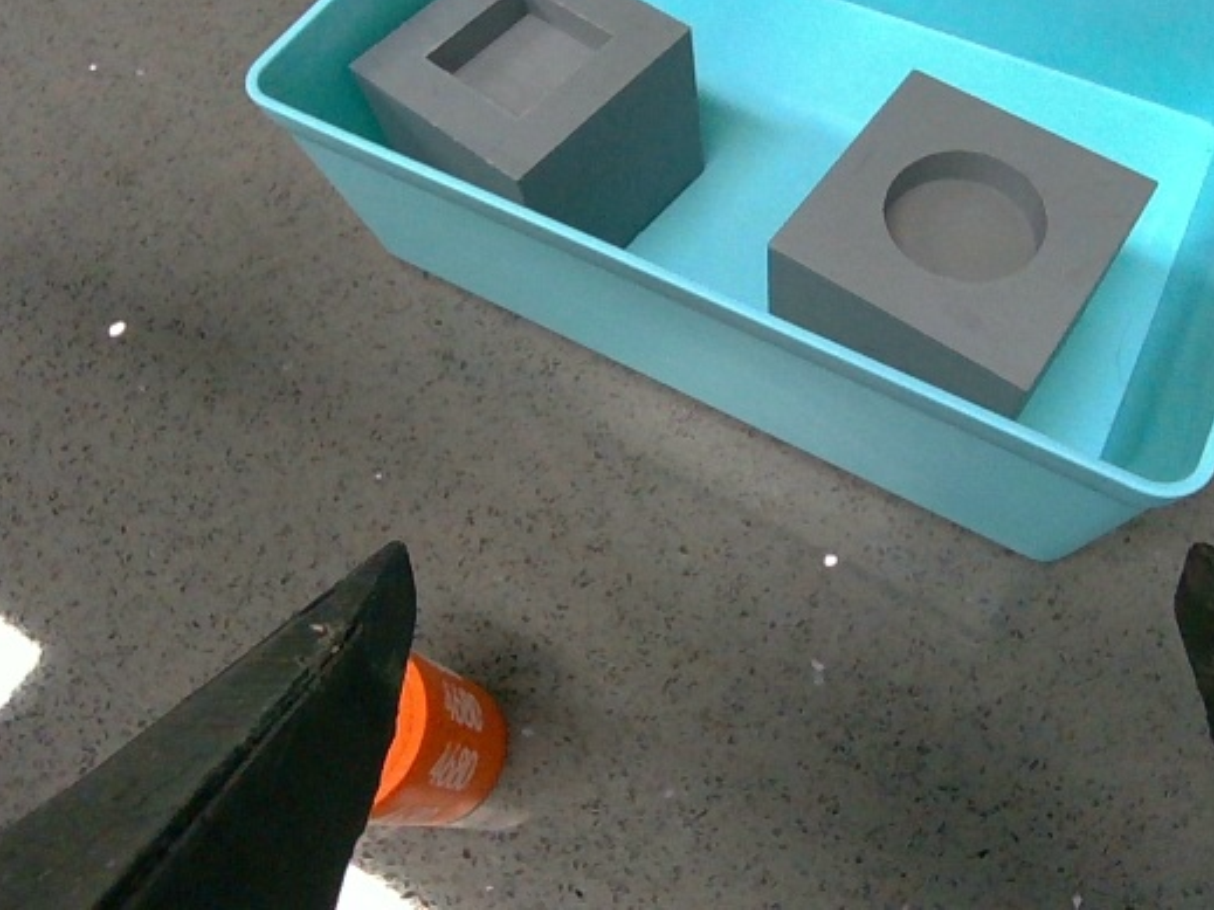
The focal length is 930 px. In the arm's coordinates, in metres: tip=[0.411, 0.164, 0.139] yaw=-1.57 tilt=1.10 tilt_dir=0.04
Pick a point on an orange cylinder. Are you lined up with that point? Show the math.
Orange cylinder: pixel (443, 768)
Where the gripper would land if lowered vertically: (778, 822)
Error right in the picture: about -0.090 m
Error up in the picture: about 0.007 m
Picture right, in the arm's axes = (cos(yaw), sin(yaw)) = (cos(-1.57), sin(-1.57)) = (0.001, -1.000)
Picture up, in the arm's axes = (-sin(yaw), cos(yaw)) = (1.000, 0.001)
Move = error right * picture right + error up * picture up = -0.090 * (0.001, -1.000) + 0.007 * (1.000, 0.001) = (0.007, 0.090) m
Target = tip + move = (0.411, 0.164) + (0.007, 0.090) = (0.418, 0.254) m
Distance to move = sqrt(0.007^2 + 0.090^2) = 0.090 m
Lined up (within 0.02 m)? 0.090 >= 0.02, so no
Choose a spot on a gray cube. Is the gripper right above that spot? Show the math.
Gray cube: pixel (541, 85)
Where the gripper would land if lowered vertically: (778, 822)
Error right in the picture: about -0.079 m
Error up in the picture: about 0.239 m
Picture right, in the arm's axes = (cos(yaw), sin(yaw)) = (cos(-1.57), sin(-1.57)) = (0.001, -1.000)
Picture up, in the arm's axes = (-sin(yaw), cos(yaw)) = (1.000, 0.001)
Move = error right * picture right + error up * picture up = -0.079 * (0.001, -1.000) + 0.239 * (1.000, 0.001) = (0.239, 0.079) m
Target = tip + move = (0.411, 0.164) + (0.239, 0.079) = (0.650, 0.243) m
Distance to move = sqrt(0.239^2 + 0.079^2) = 0.252 m
Lined up (within 0.02 m)? 0.252 >= 0.02, so no
